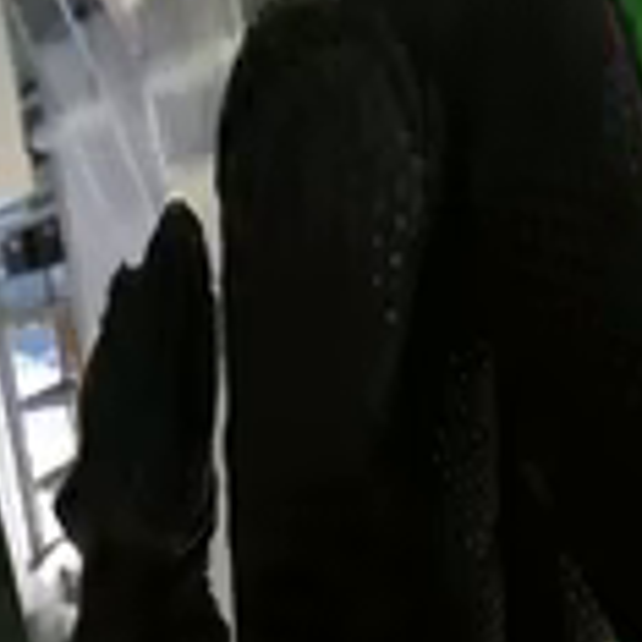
Input: Which one is more distant from the lens: the surface at (x=57, y=606) or the surface at (x=79, y=128)? Answer in a sentence.
Output: Out of the surface at (x=57, y=606) and the surface at (x=79, y=128), the one further from the camera is the surface at (x=57, y=606).
Input: Which one is more distant from the lens: the surface at (x=46, y=304) or the surface at (x=117, y=74)? Answer in a sentence.
Output: Out of the surface at (x=46, y=304) and the surface at (x=117, y=74), the one further from the camera is the surface at (x=46, y=304).
Input: Which one is more distant from the lens: the surface at (x=8, y=156) or the surface at (x=156, y=178)? Answer in a sentence.
Output: Out of the surface at (x=8, y=156) and the surface at (x=156, y=178), the one further from the camera is the surface at (x=156, y=178).
Input: please estimate depth for the surface at (x=167, y=156)
No need to be exact. Answer in a sentence.
Output: The camera is separated from the surface at (x=167, y=156) by 2.8 m.
Input: Straight-line distance, the surface at (x=117, y=74) to the surface at (x=57, y=606)? No need to be exact. Reply in plain English.
Output: Straight-line distance, the surface at (x=117, y=74) to the surface at (x=57, y=606): 3.2 m.
